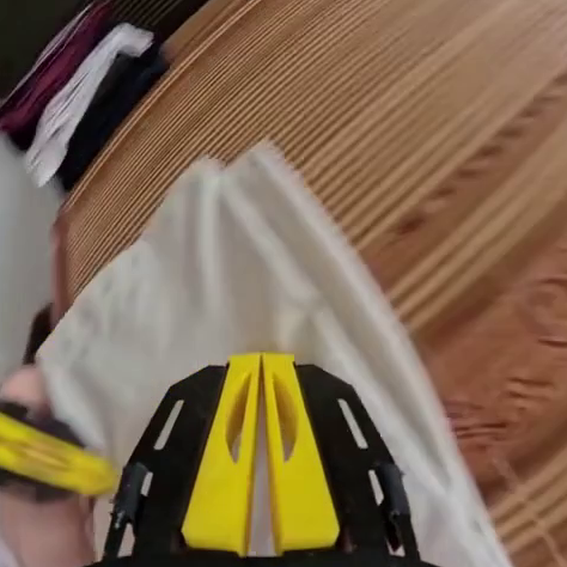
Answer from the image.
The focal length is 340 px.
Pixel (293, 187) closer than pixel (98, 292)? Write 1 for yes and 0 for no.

1

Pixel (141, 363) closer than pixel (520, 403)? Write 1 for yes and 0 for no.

0

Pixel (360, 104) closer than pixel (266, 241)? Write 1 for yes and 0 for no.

0

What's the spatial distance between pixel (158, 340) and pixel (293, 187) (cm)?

Somewhere around 17.1 cm.

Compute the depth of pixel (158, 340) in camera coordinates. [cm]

Depth: 27.1 cm.

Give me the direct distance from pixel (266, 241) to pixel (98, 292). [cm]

They're about 24.3 cm apart.

